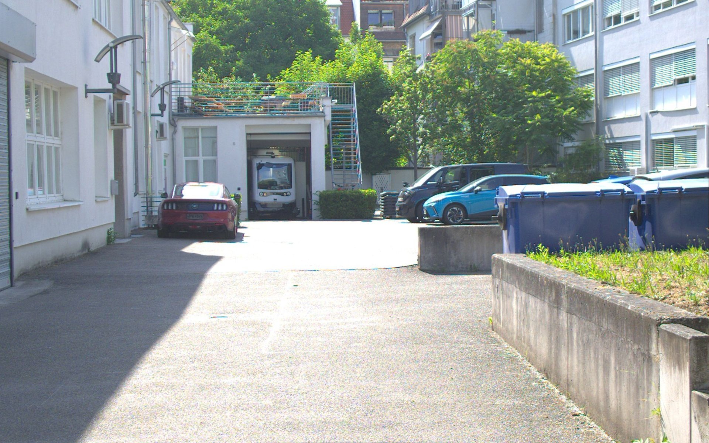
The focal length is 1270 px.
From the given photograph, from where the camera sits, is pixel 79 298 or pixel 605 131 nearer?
pixel 79 298

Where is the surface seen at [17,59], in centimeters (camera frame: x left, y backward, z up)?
(452, -1706, 211)

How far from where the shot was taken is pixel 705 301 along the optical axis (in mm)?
7435

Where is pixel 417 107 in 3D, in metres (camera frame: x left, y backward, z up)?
(-2.73, -53.08, 4.56)

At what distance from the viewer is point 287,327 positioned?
13.2m

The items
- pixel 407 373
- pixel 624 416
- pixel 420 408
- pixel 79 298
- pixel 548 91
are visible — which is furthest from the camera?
pixel 548 91

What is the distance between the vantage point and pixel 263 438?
7619 mm

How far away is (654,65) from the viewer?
49.3 metres

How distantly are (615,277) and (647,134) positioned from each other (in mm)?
42179

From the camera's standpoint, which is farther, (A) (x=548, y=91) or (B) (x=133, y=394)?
(A) (x=548, y=91)

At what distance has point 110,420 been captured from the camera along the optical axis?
8.19 m

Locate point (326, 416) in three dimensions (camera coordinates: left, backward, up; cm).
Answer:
(16, -829, -130)

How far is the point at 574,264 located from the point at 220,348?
11.0ft

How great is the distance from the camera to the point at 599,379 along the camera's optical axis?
771 centimetres

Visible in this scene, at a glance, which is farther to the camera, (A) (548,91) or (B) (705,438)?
(A) (548,91)

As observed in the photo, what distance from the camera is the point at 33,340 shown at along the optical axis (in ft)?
40.5

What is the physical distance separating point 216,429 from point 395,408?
1.26m

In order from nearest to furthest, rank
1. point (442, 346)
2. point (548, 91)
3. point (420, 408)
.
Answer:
point (420, 408) → point (442, 346) → point (548, 91)

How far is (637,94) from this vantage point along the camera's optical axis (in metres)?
51.3

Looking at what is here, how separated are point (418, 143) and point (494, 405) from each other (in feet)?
152

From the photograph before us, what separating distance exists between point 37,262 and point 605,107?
39.8 meters

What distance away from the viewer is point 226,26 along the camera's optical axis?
77.5m

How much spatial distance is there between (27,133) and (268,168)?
30.8 m
